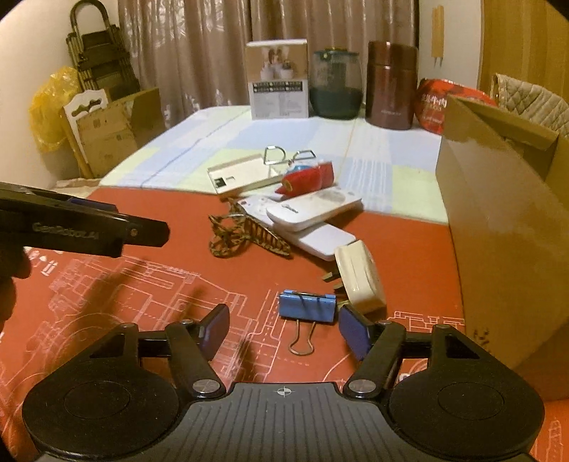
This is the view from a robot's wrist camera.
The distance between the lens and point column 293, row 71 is 47.9cm.
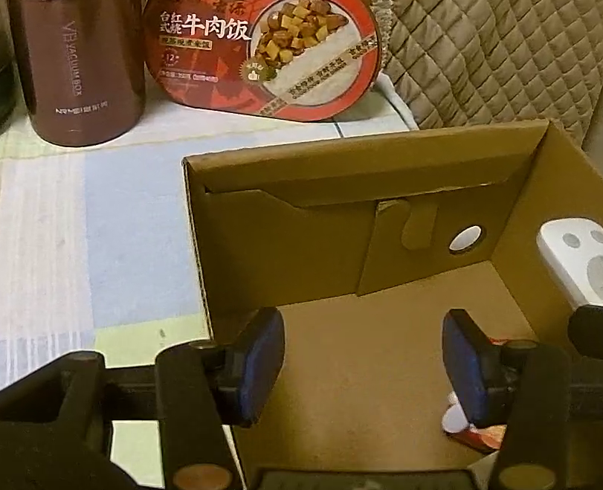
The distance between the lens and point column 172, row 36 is 45.0cm.
